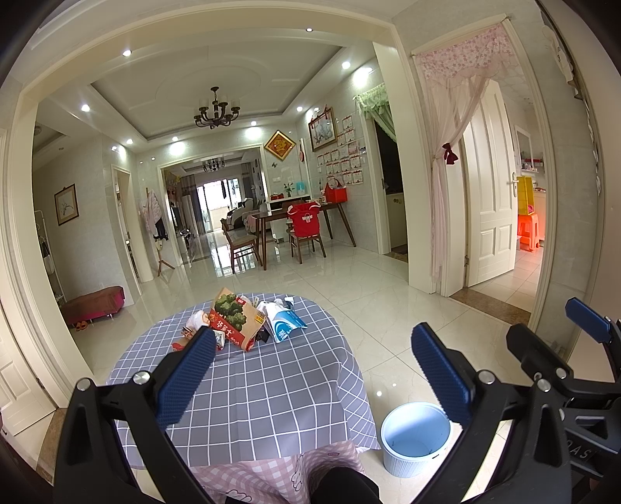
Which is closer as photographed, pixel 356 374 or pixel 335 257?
pixel 356 374

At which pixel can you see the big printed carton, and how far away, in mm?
(237, 322), 488 mm

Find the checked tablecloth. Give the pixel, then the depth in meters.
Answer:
(248, 396), 0.336 meters

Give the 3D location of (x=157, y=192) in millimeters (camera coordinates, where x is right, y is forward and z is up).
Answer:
(-2967, 3773, 1298)

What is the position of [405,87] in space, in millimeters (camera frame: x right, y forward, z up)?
(740, 1418, 1360)

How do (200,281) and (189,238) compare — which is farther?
(189,238)

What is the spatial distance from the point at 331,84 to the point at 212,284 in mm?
3315

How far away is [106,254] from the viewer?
2.33 meters

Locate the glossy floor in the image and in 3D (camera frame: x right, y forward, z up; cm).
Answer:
(372, 310), at (48.0, 183.3, -40.5)

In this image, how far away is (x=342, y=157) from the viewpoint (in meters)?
3.32

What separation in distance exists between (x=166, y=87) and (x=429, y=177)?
10.077 feet

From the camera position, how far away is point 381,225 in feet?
9.87

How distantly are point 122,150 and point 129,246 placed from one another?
1.72 meters

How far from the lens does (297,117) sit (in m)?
4.21

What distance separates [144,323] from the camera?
207.2 centimetres

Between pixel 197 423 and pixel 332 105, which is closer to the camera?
pixel 197 423

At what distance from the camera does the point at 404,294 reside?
6.472 feet

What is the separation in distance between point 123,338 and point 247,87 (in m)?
3.56

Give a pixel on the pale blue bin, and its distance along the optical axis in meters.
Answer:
[415,438], 0.685 meters

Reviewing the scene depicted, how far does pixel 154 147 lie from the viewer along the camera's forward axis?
3.51 metres

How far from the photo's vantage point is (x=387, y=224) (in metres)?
3.05
